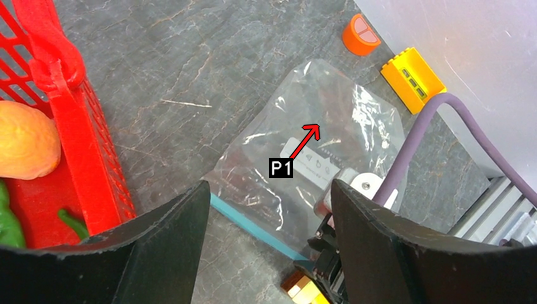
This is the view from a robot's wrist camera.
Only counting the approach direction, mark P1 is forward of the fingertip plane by 22.2 centimetres.
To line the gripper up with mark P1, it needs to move 7.2 centimetres to the right.
